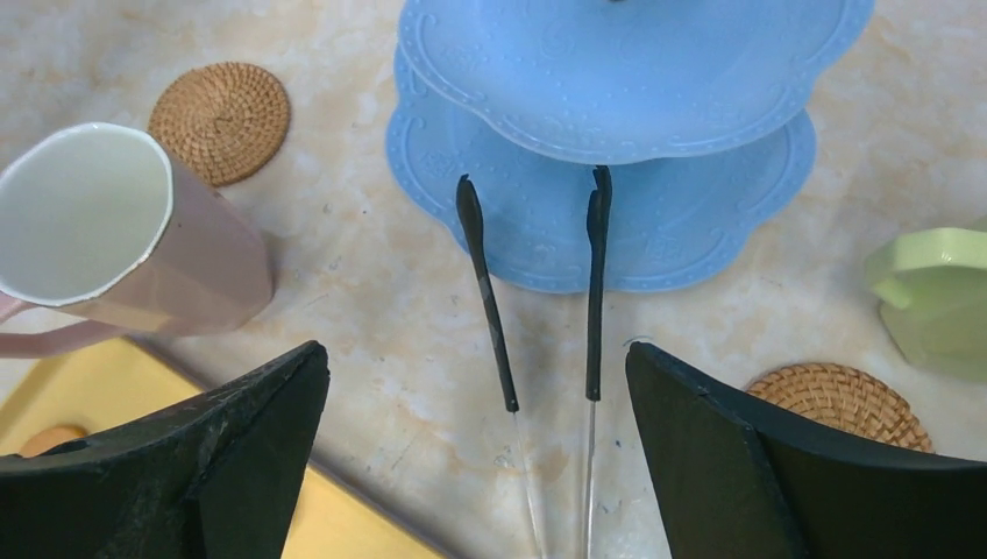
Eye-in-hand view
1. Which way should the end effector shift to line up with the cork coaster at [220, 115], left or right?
left
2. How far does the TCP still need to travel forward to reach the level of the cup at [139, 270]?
5.2 cm
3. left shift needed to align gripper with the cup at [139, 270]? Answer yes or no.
yes
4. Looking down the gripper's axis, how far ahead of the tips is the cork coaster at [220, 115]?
23.0 cm
